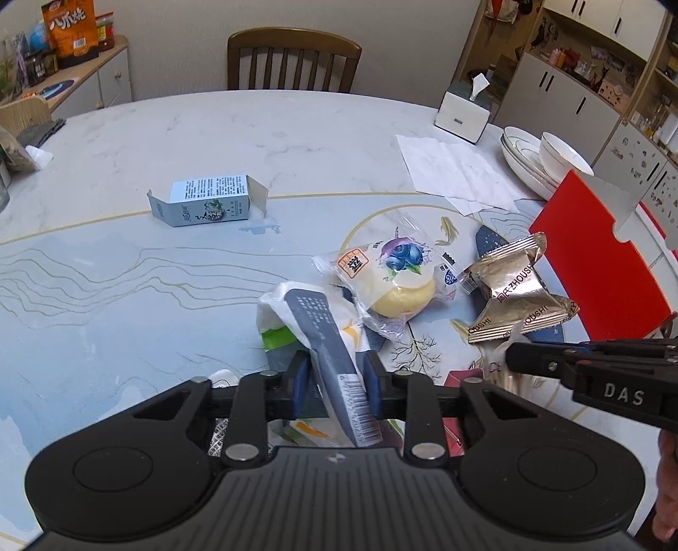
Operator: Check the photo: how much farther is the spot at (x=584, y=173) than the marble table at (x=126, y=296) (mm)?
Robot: 78
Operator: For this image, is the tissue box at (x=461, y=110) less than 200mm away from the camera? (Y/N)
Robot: N.
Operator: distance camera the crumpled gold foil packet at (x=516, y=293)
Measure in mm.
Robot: 219
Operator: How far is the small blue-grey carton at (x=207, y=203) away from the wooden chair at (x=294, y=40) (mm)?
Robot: 951
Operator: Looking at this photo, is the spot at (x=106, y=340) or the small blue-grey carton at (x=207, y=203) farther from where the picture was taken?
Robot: small blue-grey carton at (x=207, y=203)
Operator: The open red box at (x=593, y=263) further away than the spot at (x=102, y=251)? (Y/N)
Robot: Y.
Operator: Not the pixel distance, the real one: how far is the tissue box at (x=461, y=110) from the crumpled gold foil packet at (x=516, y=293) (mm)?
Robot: 392
